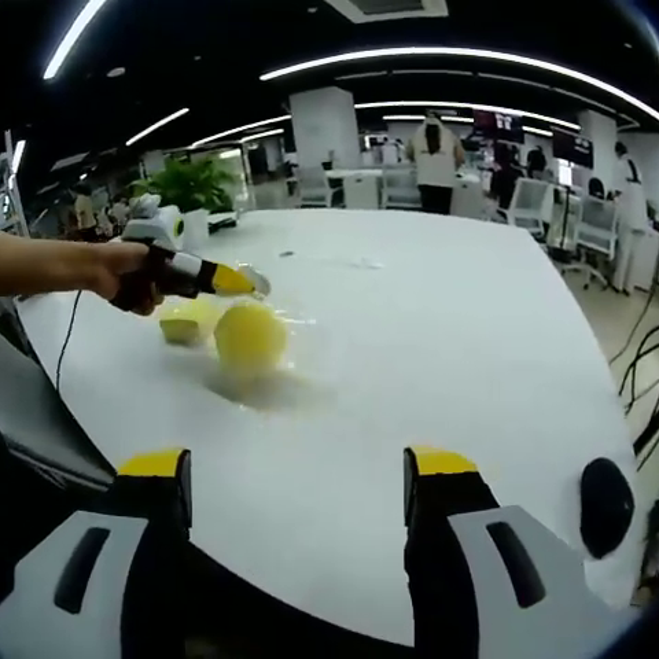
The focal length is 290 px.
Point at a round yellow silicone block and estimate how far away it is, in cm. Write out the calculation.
Pixel: (249, 332)
Opposite edges: (250, 302), (250, 376)
Apparent size = 376 - 302 = 74 px
Physical size ≈ 8.7 cm
Distance = focal length × physical size / apparent size = 290 × 8.7 / 74 = 34.1 cm
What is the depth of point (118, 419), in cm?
30.6
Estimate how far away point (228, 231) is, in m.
1.088
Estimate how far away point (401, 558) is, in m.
0.150
